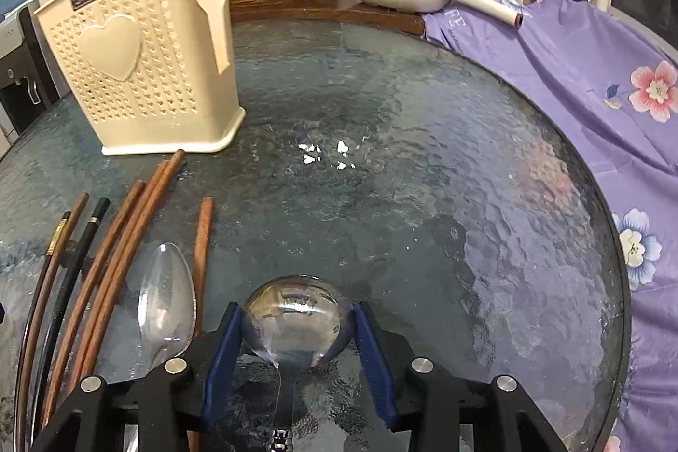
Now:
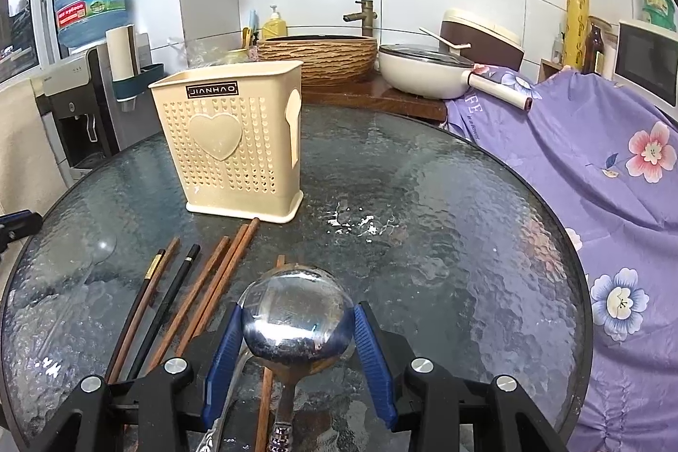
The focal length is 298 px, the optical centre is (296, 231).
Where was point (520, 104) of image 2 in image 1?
[510, 19]
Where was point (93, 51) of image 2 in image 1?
[25, 9]
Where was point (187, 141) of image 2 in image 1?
[82, 67]
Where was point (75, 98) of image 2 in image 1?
[12, 63]
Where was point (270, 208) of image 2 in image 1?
[196, 134]
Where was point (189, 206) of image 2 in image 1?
[104, 150]
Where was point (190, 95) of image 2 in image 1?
[75, 6]
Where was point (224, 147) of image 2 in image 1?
[123, 61]
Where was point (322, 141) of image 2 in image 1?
[274, 53]
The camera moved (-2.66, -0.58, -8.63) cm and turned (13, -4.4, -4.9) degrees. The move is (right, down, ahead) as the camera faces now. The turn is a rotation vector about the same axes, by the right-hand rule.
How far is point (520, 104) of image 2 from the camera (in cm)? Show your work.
Match in image 1: (510, 19)
Lens distortion: too large to triangulate
Depth by eye ≈ 50.4 cm
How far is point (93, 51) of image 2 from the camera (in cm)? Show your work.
Match in image 1: (25, 9)
Lens distortion: too large to triangulate
Depth by eye ≈ 58.9 cm
